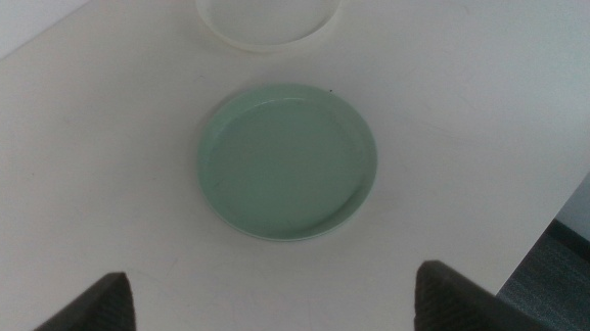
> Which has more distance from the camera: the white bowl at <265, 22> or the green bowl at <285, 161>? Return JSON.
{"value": "white bowl"}
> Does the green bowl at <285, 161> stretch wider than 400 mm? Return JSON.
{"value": false}
